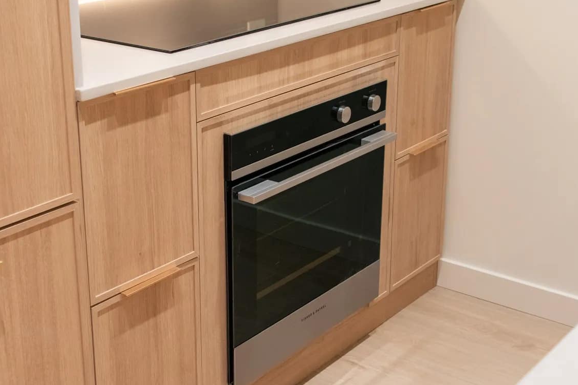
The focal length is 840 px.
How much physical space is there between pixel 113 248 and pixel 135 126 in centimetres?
24

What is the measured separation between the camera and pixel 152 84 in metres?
1.57

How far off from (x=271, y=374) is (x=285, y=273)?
0.31 metres

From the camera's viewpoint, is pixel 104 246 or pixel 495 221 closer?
pixel 104 246

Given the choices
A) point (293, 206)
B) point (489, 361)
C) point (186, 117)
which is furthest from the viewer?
point (489, 361)

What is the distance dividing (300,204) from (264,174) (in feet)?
0.62

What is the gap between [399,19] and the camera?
2263 mm

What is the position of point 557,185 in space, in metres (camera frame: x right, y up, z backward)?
(0.82, 0.02, -2.55)

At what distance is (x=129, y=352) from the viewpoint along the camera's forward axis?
5.59 ft

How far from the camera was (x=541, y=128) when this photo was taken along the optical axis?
253 cm

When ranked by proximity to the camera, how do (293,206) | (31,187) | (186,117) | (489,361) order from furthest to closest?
(489,361), (293,206), (186,117), (31,187)

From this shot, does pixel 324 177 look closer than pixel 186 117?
No

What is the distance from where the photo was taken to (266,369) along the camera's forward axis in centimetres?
207

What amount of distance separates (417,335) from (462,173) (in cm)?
55

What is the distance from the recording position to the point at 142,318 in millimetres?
1718

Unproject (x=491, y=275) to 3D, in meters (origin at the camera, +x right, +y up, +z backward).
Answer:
(0.67, -0.27, -2.75)

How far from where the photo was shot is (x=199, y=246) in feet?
5.95

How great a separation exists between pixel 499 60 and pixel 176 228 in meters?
1.29

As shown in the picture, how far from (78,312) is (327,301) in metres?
0.84

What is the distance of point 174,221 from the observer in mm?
1737

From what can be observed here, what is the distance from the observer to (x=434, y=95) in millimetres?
2553

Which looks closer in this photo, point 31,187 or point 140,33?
point 31,187

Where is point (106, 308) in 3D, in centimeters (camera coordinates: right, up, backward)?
(-36, -23, -163)
